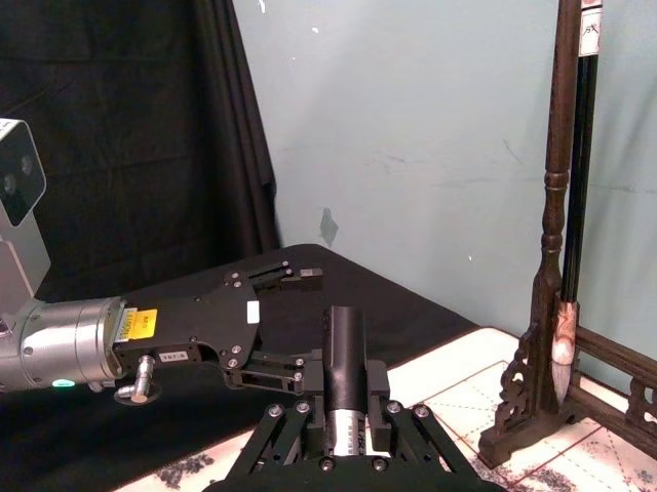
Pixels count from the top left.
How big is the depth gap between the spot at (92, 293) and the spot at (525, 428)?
Something like 47.1 centimeters.

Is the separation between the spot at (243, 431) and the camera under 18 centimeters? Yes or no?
No.

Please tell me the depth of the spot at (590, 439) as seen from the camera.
Around 29.5 centimeters.

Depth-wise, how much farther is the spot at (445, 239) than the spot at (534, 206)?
Just about 11.0 centimeters.

